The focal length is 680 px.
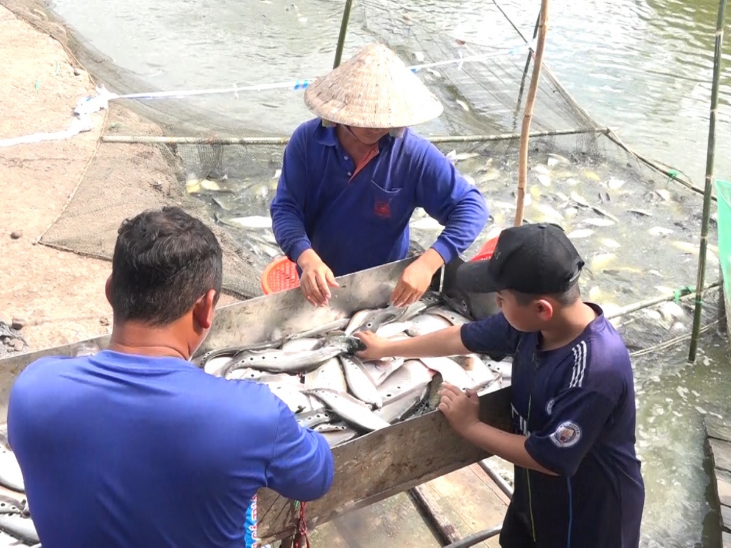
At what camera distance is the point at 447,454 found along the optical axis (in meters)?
2.60

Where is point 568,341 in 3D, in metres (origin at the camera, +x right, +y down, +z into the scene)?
(0.63, 0.21, 2.18)

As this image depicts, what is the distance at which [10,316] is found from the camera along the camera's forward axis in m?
4.74

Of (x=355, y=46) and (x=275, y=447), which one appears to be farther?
(x=355, y=46)

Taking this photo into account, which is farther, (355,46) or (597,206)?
(355,46)

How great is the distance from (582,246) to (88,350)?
208 inches

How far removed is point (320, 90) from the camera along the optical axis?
3151 millimetres

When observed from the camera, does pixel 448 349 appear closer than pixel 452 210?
Yes

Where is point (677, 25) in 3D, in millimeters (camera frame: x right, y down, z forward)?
(5552, -4436, 12482)

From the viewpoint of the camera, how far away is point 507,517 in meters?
2.93

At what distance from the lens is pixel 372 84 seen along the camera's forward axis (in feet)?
9.97

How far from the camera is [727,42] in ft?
39.2

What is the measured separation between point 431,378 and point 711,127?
118 inches

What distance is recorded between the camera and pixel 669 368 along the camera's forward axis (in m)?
5.50

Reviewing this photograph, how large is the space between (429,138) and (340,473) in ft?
17.9

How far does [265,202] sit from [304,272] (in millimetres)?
3691

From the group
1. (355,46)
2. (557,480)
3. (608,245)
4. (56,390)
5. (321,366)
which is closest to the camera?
(56,390)

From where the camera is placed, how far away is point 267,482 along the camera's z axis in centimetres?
155

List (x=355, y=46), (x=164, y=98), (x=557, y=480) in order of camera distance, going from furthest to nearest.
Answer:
(x=355, y=46) > (x=164, y=98) > (x=557, y=480)

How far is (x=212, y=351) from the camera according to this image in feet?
9.70

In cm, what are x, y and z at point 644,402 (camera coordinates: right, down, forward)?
(208, 96, 522)

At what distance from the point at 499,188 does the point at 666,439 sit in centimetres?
329

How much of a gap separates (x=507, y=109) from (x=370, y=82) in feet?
20.7
